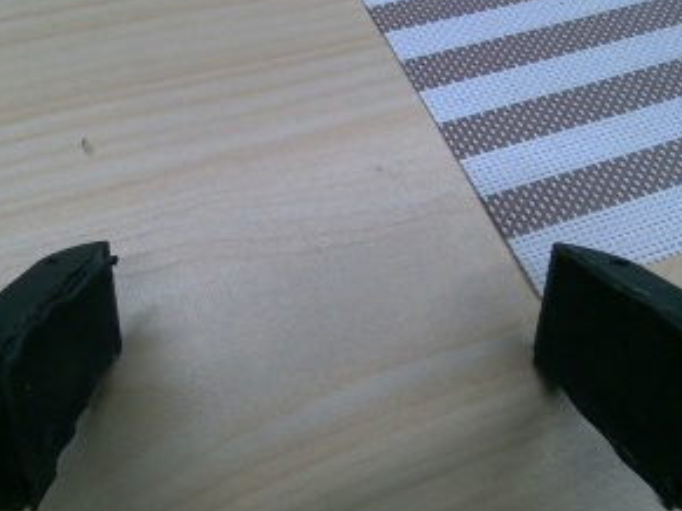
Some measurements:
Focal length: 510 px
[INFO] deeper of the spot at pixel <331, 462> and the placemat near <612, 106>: The placemat near <612, 106>.
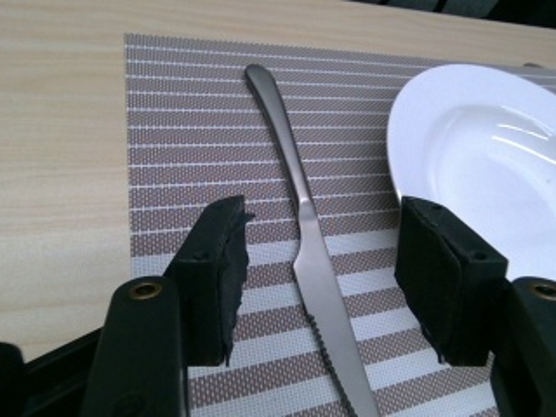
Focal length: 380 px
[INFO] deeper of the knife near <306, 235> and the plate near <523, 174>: The plate.
